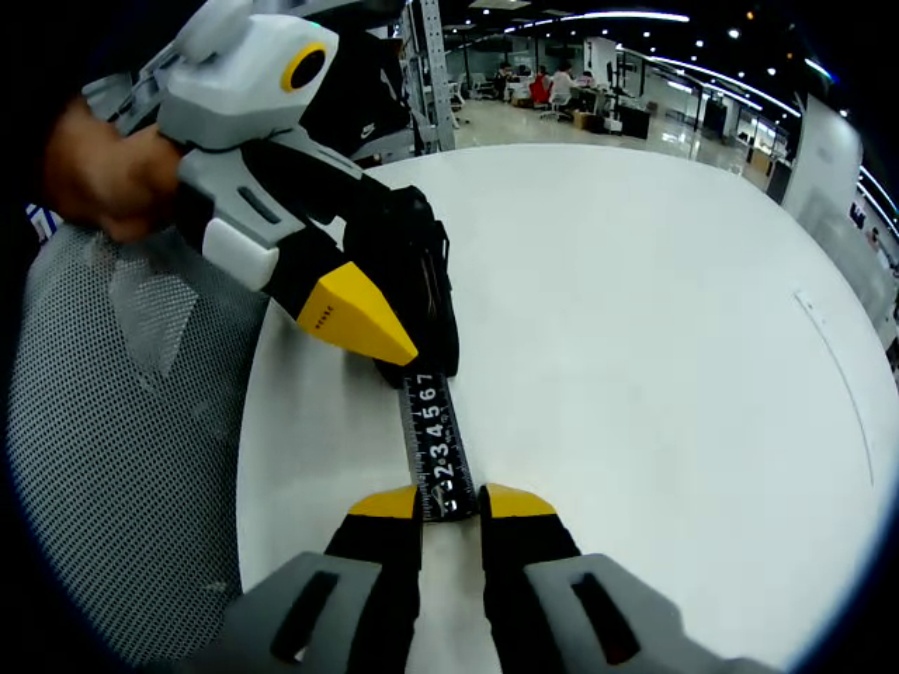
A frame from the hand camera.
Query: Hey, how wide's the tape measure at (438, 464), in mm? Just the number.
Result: 24
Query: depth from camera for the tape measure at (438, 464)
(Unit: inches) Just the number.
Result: 4.8
